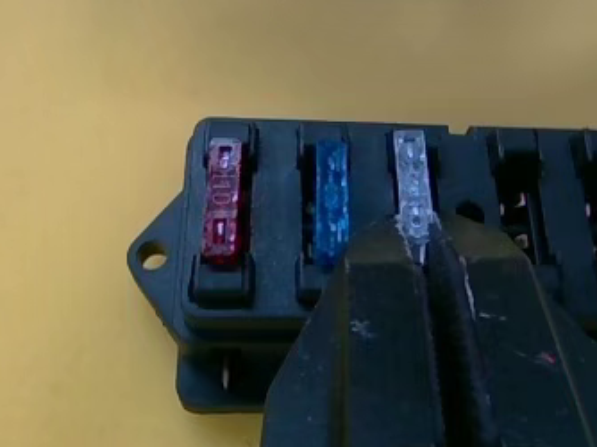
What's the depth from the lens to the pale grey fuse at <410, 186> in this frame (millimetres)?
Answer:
Approximately 107 millimetres.
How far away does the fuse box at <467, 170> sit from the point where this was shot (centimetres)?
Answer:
Approximately 11.2 centimetres.
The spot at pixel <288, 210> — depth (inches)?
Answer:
Approximately 4.3 inches.
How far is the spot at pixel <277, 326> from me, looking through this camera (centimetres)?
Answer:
Approximately 10.4 centimetres.
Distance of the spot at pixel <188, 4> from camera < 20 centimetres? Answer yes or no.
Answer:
Yes.
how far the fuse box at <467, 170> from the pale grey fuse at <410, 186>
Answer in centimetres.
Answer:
Approximately 1.2 centimetres.
